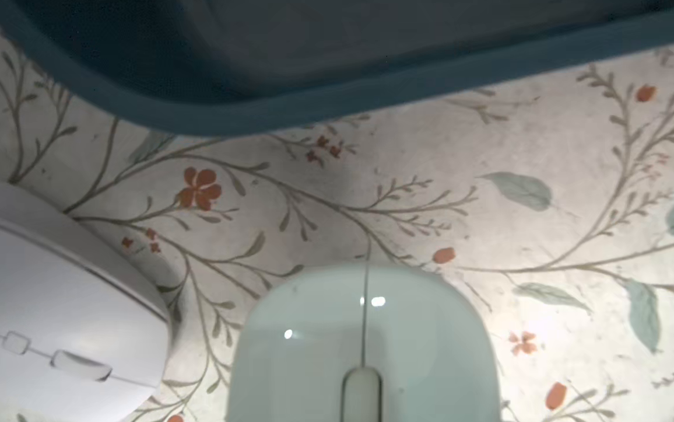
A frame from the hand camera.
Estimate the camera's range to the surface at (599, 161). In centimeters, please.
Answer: 13.4 cm
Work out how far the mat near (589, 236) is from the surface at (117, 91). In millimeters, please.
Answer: 150 mm
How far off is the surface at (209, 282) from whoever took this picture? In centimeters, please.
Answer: 15.1 cm
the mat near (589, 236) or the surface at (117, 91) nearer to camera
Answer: the surface at (117, 91)
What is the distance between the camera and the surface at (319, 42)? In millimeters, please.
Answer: 133 mm
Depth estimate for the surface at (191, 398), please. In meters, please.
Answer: 0.158 m
